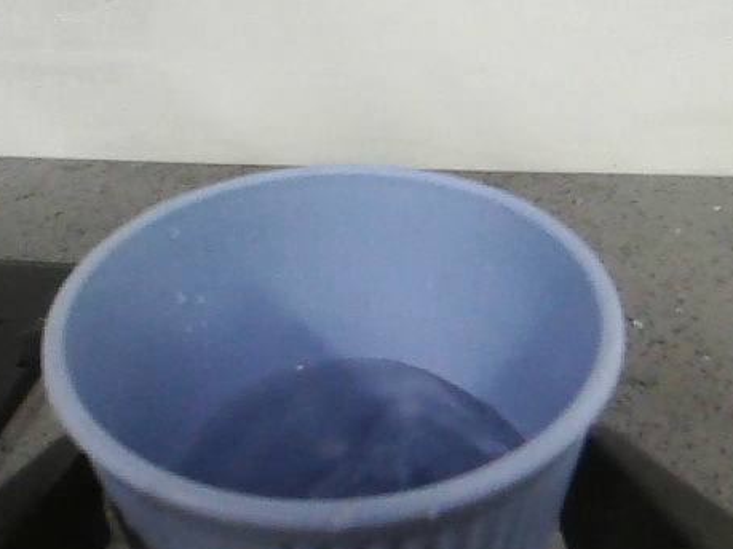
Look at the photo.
Depth of the point at (158, 94) from the viewer?
a. 7.2 inches
b. 3.5 inches
c. 14.9 inches
c
Given the pale ribbed cup seen at (337, 434) and the point at (350, 128), return the one farther from the camera.
a. the pale ribbed cup seen at (337, 434)
b. the point at (350, 128)
b
The point at (499, 146) — depth?
a. 10.3 inches
b. 21.2 inches
c. 30.3 inches
d. 14.8 inches
d
Depth of the point at (658, 198) from the viewer?
a. 14.2 inches
b. 3.5 inches
c. 28.7 inches
d. 7.0 inches
a
How far into the scene is the point at (423, 29), counting from the camera?
a. 13.7 inches
b. 2.4 inches
c. 4.3 inches
d. 7.7 inches
a
